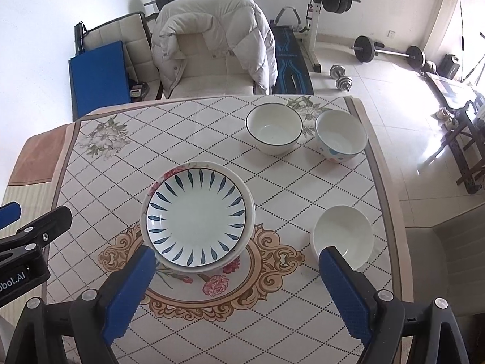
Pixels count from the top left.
1. For a two-finger grasp, how wide is the small white bowl near (275, 125)?
11.1 cm
2. How long would a straight line from the small white bowl near (275, 125) to the blue-dotted bowl near (197, 223) be?
27.6 cm
3. Which has more distance from the camera: the blue-dotted bowl near (197, 223) or the small white bowl near (275, 125)?
the small white bowl
